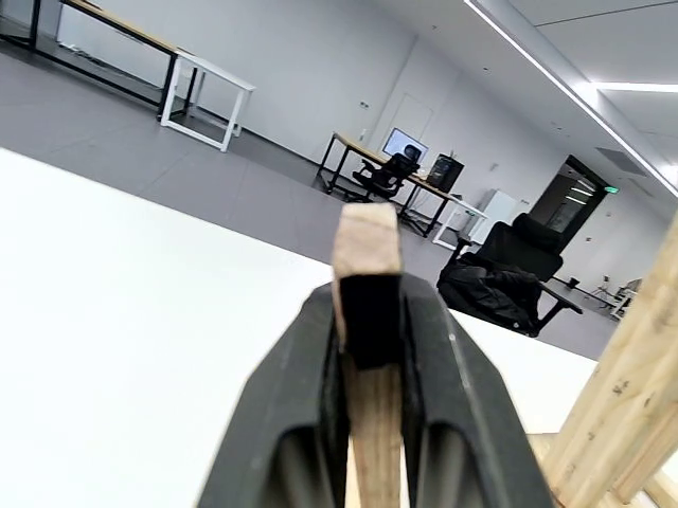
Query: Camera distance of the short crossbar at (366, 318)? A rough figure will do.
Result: It's about 6 cm away.
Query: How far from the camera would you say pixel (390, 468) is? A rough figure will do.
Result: Around 9 cm.
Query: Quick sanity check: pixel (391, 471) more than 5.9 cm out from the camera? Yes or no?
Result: Yes.
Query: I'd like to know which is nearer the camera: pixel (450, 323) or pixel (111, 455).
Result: Pixel (450, 323).
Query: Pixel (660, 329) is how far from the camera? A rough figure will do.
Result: 20 cm, roughly.
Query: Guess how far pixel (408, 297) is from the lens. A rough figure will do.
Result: 8 cm.
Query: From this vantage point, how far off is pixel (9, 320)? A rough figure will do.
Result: The depth is 22 cm.
